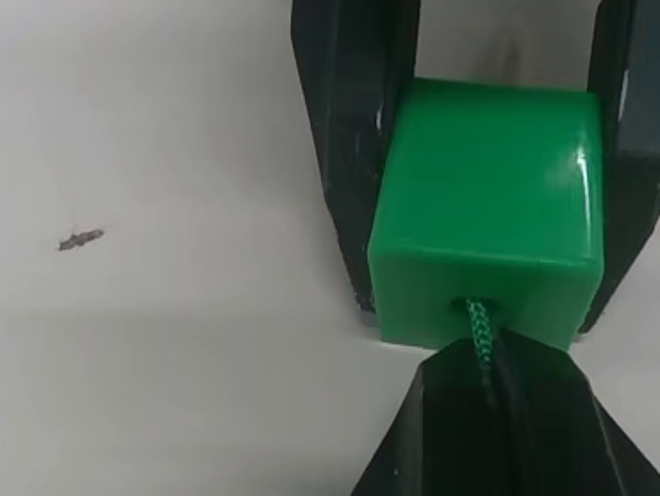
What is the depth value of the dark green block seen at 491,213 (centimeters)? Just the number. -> 8.8
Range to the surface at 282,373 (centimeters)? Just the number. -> 11.1
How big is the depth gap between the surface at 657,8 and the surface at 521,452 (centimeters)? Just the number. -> 2.2
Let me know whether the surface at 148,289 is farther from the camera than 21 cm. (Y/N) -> N.
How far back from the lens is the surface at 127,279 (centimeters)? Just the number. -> 12.3
